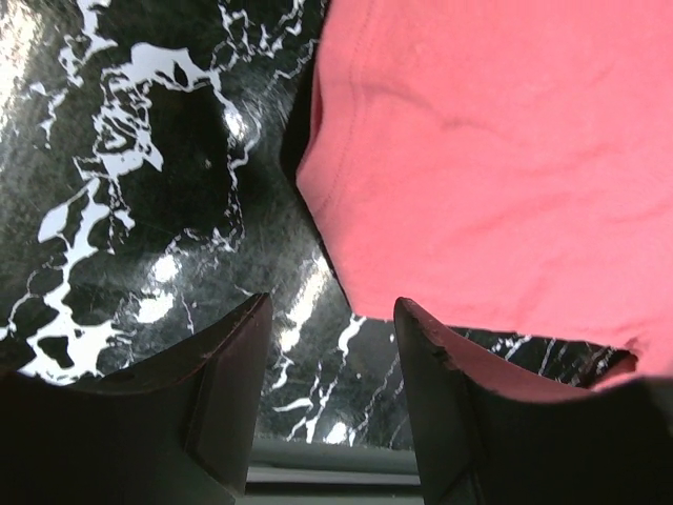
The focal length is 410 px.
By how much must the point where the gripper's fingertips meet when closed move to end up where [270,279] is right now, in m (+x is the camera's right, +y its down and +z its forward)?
(-0.030, -0.009, 0.043)

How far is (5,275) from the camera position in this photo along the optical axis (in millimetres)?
145

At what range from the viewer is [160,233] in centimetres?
16.3

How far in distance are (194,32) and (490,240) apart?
0.610 feet

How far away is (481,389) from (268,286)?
13.7 centimetres

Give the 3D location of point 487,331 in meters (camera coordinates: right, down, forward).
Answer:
(0.103, 0.052, 0.283)

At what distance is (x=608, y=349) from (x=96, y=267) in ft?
1.354

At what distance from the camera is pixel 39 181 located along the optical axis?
0.138 metres

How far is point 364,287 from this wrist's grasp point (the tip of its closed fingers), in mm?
64

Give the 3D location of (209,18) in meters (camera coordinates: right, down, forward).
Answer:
(-0.044, -0.082, 0.140)

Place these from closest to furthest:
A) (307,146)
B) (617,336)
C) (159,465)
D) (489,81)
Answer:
(159,465) < (307,146) < (489,81) < (617,336)

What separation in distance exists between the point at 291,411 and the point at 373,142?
15.4 cm

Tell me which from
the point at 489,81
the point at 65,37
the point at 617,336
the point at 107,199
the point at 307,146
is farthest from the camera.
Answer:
the point at 617,336

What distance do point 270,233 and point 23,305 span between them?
0.098m

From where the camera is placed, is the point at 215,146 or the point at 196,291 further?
the point at 196,291

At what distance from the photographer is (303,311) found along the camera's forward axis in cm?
20.8

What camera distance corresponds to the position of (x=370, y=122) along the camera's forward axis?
0.587ft

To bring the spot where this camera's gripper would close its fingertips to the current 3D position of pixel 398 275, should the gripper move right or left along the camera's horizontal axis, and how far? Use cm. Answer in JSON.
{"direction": "right", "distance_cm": 3.4}

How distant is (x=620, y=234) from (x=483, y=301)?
12.6cm

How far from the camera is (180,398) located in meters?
0.067

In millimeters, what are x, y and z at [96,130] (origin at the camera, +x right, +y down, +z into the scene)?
(-83, -43, 140)

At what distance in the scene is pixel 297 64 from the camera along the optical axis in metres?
0.159

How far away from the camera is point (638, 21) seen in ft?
0.730

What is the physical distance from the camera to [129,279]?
0.165m

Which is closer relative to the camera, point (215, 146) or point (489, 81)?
point (215, 146)

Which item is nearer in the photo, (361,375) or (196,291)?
(196,291)

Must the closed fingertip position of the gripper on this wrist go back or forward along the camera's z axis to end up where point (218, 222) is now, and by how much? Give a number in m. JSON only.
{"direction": "forward", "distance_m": 0.022}
